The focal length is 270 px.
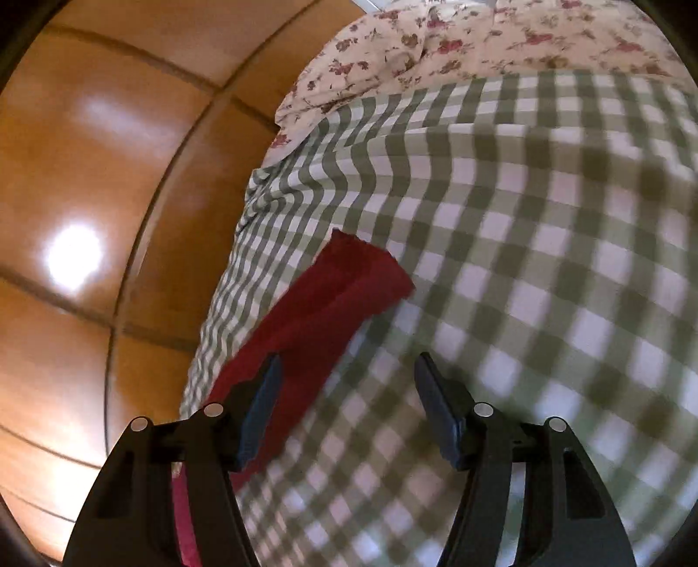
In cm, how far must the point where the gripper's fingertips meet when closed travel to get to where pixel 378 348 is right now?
1.7

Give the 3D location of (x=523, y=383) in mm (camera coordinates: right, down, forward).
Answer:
(66, 36, 82)

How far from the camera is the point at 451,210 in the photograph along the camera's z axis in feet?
0.428

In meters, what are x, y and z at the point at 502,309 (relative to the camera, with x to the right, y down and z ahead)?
(0.063, 0.008, 0.098)

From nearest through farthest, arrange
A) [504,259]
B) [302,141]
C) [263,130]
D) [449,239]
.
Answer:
[504,259] < [449,239] < [302,141] < [263,130]

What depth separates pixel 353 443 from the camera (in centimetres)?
12.5

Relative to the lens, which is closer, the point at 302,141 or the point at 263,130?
the point at 302,141

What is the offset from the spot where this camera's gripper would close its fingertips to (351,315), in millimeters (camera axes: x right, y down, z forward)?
(0, -23, 9)

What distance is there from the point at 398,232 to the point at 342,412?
10.7 centimetres

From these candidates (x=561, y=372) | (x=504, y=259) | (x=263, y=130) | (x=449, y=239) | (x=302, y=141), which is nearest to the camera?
(x=561, y=372)

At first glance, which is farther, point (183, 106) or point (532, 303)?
point (183, 106)

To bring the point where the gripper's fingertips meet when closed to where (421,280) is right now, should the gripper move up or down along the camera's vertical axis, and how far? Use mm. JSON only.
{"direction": "up", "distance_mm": 41}

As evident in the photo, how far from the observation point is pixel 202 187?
0.328 m

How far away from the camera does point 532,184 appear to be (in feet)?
0.319

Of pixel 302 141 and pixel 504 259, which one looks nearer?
pixel 504 259

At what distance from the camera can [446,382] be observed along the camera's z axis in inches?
3.34

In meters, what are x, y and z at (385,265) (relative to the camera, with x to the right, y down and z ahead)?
(0.018, -0.012, 0.131)

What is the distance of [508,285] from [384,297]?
0.198 ft

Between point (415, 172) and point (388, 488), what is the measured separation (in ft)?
0.572

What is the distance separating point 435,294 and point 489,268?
2.9 centimetres

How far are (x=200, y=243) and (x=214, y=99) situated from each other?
0.222 m

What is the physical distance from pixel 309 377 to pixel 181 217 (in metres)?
0.320

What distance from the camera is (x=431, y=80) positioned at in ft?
0.551

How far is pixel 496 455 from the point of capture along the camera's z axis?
5.1 centimetres

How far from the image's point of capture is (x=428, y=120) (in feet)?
0.486

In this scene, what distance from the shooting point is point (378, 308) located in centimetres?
13.6

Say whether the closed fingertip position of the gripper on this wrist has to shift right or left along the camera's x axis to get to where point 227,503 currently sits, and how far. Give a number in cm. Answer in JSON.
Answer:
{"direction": "left", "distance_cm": 2.8}
